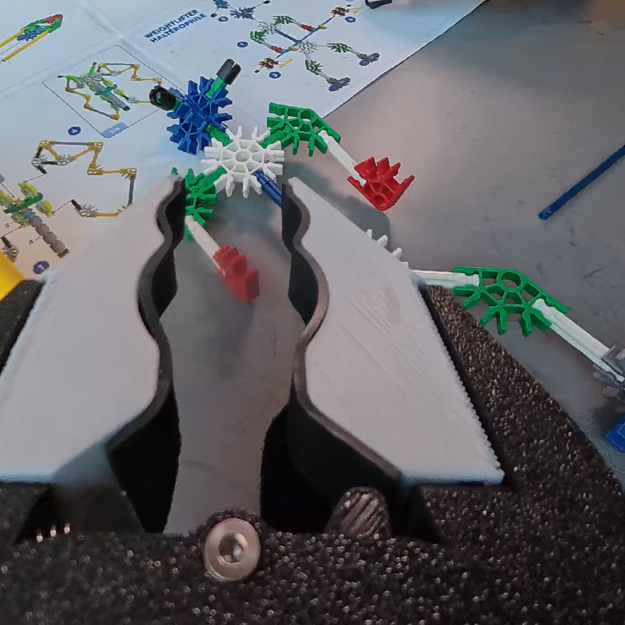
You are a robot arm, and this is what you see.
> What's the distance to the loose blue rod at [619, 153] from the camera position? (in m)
0.251 m
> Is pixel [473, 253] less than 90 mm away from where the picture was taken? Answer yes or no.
No
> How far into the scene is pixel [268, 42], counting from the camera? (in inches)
11.3 in
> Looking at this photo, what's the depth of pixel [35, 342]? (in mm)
78 mm
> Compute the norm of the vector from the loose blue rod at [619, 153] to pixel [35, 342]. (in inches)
10.6 in
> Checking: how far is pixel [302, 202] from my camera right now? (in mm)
120 mm
